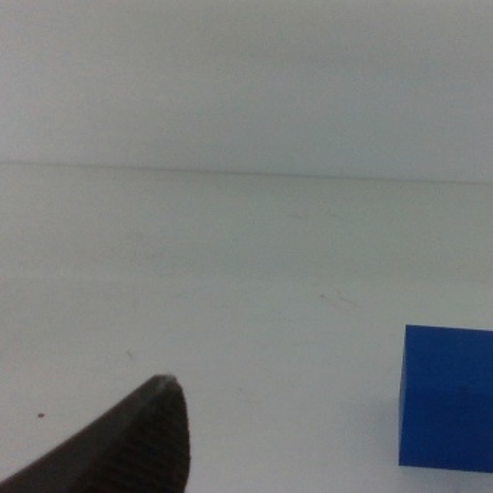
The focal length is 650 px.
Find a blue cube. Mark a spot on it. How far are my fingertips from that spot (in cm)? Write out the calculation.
Where the fingertips would meet: at (383, 424), depth ~ 11.9 cm
Blue cube: at (456, 394), depth ~ 28.7 cm
Forward = object depth - fingertip depth = 28.7 - 11.9 = 16.8 cm
Right of the fingertips ~ 4.3 cm
Down from the fingertips ~ 3.2 cm
Distance = sqrt(forward**2 + right**2 + down**2) = sqrt(16.8**2 + 4.3**2 + 3.2**2) = 17.6 cm
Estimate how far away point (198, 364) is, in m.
0.38
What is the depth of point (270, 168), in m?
0.65
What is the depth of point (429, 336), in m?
0.32
